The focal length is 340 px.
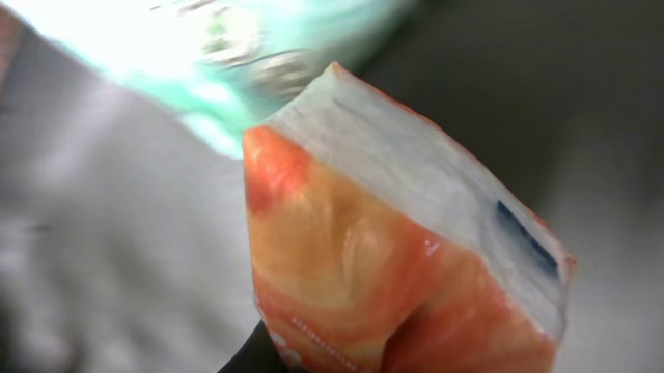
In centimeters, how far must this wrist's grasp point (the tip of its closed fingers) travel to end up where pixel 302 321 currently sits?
3.7

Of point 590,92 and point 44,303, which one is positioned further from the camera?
point 44,303

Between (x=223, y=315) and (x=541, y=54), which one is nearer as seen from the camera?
(x=541, y=54)

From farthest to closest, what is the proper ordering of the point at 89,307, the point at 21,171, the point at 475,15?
1. the point at 89,307
2. the point at 21,171
3. the point at 475,15

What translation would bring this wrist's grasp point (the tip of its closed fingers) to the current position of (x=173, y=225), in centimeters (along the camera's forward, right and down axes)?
(1.4, -5.1, -2.1)

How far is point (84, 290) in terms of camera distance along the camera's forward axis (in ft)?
0.411

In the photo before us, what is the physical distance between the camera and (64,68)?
0.284 ft

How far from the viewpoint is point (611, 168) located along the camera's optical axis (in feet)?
0.282

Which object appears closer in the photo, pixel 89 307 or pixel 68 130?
pixel 68 130

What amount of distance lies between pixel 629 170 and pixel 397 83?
0.064 meters

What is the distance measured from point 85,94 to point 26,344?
0.113 m

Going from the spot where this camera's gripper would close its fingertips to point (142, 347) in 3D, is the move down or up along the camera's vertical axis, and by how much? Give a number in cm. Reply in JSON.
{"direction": "down", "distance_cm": 3.0}

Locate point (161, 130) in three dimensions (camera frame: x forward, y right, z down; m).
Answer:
(0.098, -0.051, -0.017)

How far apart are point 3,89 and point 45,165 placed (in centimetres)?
2.8

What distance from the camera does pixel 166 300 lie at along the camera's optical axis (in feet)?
0.398

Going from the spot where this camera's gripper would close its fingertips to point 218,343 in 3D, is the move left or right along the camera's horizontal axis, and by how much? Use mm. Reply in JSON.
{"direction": "left", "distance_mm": 43}

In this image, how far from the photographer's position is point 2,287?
0.126 meters

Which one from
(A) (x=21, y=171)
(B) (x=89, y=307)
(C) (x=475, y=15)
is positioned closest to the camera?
(C) (x=475, y=15)

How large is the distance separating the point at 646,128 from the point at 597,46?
0.97 inches

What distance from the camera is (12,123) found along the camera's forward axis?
0.091 meters

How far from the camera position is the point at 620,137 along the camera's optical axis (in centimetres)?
8.3

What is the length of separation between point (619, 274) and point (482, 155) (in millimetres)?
54

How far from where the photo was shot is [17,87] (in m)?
0.085

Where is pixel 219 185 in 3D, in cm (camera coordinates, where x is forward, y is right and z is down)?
(10.2, -3.5, 0.0)

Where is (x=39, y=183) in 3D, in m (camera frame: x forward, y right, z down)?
(0.107, -0.095, -0.001)

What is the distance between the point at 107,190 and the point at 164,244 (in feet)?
0.081

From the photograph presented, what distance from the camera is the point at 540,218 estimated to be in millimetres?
93
